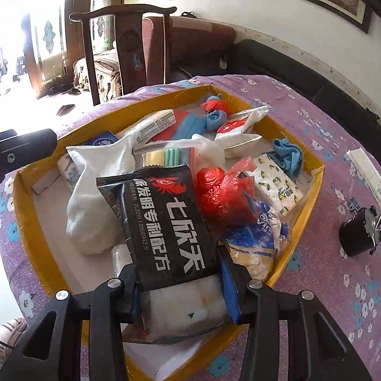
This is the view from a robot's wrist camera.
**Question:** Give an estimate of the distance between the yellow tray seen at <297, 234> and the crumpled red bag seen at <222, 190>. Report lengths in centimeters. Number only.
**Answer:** 7.8

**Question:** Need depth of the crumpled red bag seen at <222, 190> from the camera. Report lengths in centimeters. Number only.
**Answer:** 13.1

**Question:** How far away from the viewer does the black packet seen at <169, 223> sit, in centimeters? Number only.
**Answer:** 10.0

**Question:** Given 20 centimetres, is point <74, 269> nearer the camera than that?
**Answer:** Yes

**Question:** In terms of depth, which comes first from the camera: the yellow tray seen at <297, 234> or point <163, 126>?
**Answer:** yellow tray seen at <297, 234>

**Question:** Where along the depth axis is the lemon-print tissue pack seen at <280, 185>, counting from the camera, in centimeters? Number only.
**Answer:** 18.2

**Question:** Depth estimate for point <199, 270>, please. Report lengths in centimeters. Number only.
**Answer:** 9.1

